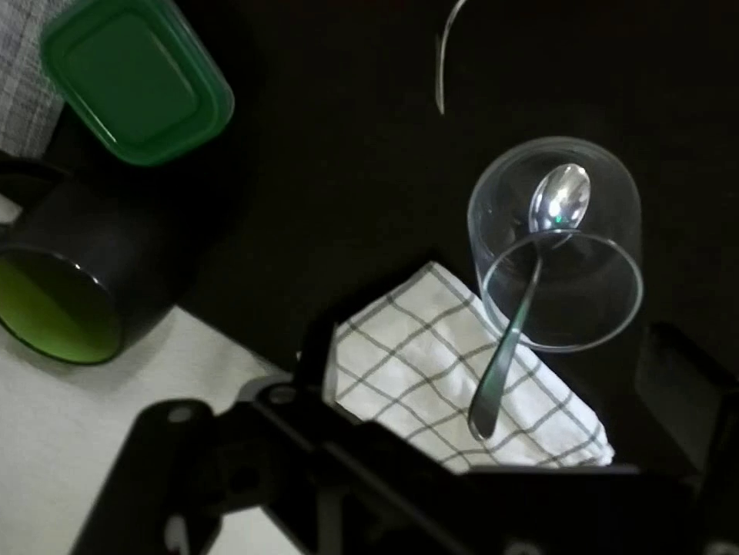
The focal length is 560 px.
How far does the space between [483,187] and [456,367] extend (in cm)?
15.0

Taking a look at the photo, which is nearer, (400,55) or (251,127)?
(400,55)

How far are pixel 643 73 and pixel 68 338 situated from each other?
35.7 cm

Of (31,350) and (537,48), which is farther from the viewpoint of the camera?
(31,350)

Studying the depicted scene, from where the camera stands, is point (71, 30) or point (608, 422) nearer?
point (71, 30)

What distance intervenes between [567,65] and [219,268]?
0.28 m

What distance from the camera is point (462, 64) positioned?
305mm

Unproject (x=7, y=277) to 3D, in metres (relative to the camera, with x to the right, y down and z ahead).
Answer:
(-0.202, 0.000, 0.320)

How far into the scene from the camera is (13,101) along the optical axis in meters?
0.36

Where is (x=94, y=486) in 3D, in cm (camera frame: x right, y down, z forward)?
(-16.8, 12.8, 34.8)

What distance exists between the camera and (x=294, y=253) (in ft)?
1.33

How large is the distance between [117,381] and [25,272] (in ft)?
0.36

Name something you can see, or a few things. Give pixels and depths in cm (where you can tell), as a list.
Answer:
- spoon (560, 196): 31.5 cm
- dark mug (115, 246): 32.3 cm
- clear glass cup (623, 200)

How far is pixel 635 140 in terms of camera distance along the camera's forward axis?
311mm

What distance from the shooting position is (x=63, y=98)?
0.36 m

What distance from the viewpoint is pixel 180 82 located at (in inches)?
12.06

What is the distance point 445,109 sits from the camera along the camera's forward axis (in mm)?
322

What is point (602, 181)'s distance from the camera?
12.47 inches
